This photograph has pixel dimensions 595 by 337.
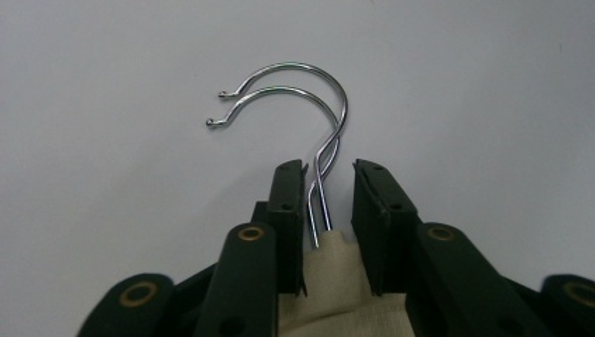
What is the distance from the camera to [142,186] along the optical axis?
114mm

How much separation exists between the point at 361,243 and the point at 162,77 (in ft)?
0.359

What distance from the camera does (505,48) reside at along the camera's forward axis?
0.140 meters

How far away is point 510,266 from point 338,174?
0.216ft

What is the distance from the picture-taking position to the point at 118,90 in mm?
131

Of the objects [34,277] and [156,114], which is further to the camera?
[156,114]

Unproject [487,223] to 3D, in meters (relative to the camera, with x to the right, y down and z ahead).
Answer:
(0.068, 0.020, 0.109)

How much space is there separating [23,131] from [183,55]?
0.072 m

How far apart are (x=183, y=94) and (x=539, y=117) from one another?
150 mm

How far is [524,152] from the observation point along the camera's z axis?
0.393 feet

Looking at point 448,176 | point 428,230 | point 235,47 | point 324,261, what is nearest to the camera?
point 428,230

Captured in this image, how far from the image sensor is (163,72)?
135mm

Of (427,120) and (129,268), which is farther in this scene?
(427,120)

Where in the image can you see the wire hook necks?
(319, 190)

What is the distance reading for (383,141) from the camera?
4.79 inches

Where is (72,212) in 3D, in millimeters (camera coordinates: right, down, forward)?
(-82, 16, 110)

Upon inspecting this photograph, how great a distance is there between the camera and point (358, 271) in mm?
91

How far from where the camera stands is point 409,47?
14.0 cm
